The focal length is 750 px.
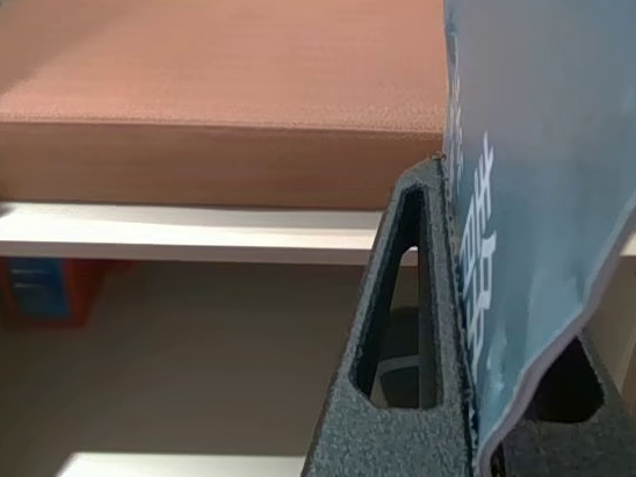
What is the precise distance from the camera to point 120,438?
0.912m

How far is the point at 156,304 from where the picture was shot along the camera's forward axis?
1.080 meters

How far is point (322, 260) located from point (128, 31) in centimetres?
34.1

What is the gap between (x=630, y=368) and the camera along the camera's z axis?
0.698 meters

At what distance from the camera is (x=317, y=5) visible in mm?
862

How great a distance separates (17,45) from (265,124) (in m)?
0.291

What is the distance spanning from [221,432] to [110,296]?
29.5 centimetres

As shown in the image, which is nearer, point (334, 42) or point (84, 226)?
point (84, 226)

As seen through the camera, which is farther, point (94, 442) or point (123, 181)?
point (94, 442)

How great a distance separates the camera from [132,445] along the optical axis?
2.971 ft

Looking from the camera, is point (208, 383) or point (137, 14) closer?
point (137, 14)

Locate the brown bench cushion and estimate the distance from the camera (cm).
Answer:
[180,80], 69.5 cm

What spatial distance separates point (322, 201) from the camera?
67.8cm

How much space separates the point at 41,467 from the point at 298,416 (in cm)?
30.0

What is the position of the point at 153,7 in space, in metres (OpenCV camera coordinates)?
(-0.184, -0.258, 0.848)

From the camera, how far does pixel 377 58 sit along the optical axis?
735mm

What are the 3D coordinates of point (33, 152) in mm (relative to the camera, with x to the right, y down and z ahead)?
(-247, -74, 667)

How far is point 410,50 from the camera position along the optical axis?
2.481 feet
